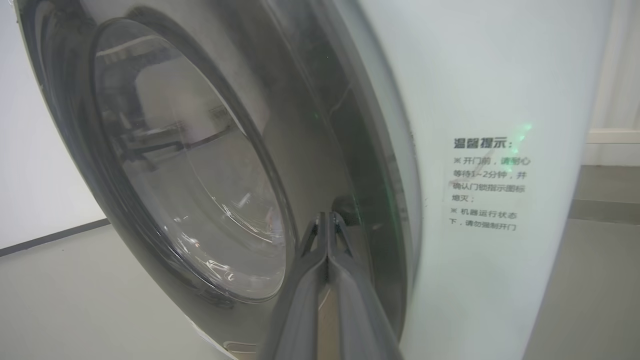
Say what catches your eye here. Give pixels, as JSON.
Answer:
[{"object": "printed notice", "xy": [487, 184]}]

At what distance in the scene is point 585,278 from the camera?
53.7 centimetres

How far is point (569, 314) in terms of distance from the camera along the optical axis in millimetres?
479

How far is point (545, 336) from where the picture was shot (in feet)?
1.502
